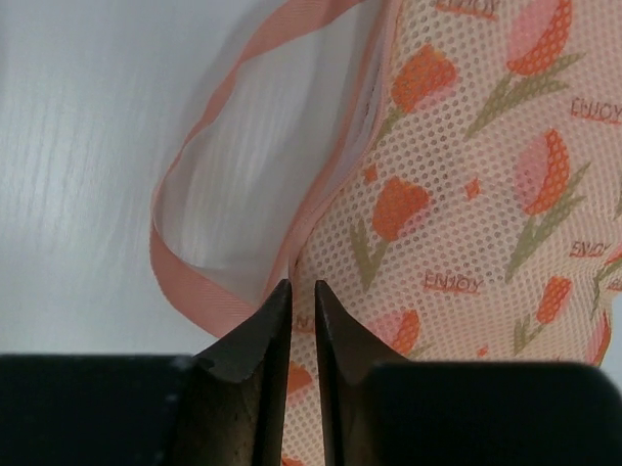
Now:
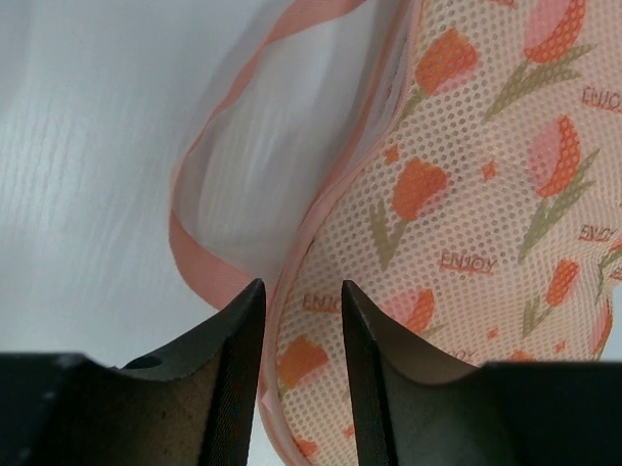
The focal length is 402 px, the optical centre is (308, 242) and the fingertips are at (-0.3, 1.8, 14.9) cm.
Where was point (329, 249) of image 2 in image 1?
[311, 269]
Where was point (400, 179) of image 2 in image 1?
[380, 198]
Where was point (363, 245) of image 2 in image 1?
[345, 265]
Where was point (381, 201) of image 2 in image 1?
[361, 221]
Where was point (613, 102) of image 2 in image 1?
[604, 113]
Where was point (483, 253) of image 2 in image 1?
[468, 273]
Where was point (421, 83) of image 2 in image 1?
[398, 101]
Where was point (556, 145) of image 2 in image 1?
[543, 160]
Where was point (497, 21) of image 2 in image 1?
[476, 35]
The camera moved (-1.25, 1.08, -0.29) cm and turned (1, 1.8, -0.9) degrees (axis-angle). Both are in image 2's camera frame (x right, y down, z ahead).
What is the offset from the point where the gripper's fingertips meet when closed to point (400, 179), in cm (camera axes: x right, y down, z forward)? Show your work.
In image 1: (380, 198)
Lens distortion: small
Without the rotation = (380, 198) rotated by (-1, -1.8, 0.9) degrees = (368, 206)
Disparity in x = 368 − 400 = -32 px
Pixels from centre = 368 − 308 = 60 px
Depth = (focal length × move right − pixels from centre × move ahead) ÷ disparity = (402 × (-1.25) − 60 × (-0.29)) ÷ (-32) = (-502.5 − (-17.4)) ÷ (-32) = -485.1 ÷ (-32) = 15.2 cm
Right of the camera = (x − centre x) × depth ÷ focal length = (400 − 308) × 15.2 ÷ 402 = 3.5 cm
Down from the camera = (y − centre y) × depth ÷ focal length = (179 − 242) × 15.2 ÷ 402 = -2.4 cm
Offset = (right, down, depth) − fingertips = (3.5, -2.4, 15.2) − (-0.3, 1.8, 14.9) = (3.8, -4.2, 0.3) cm
Between the fingers? no
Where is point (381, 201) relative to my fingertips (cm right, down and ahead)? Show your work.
In image 1: (361, 221)
Lens distortion: small
Without the rotation = (361, 221) rotated by (-1, -1.8, 0.9) degrees = (348, 229)
Disparity in x = 348 − 381 = -33 px
Pixels from centre = 348 − 308 = 40 px
Depth = (focal length × move right − pixels from centre × move ahead) ÷ disparity = (402 × (-1.25) − 40 × (-0.29)) ÷ (-33) = (-502.5 − (-11.6)) ÷ (-33) = -490.9 ÷ (-33) = 14.9 cm
Right of the camera = (x − centre x) × depth ÷ focal length = (381 − 308) × 14.9 ÷ 402 = 2.7 cm
Down from the camera = (y − centre y) × depth ÷ focal length = (201 − 242) × 14.9 ÷ 402 = -1.5 cm
Offset = (right, down, depth) − fingertips = (2.7, -1.5, 14.9) − (-0.3, 1.8, 14.9) = (3.0, -3.3, 0.0) cm
Between the fingers? no
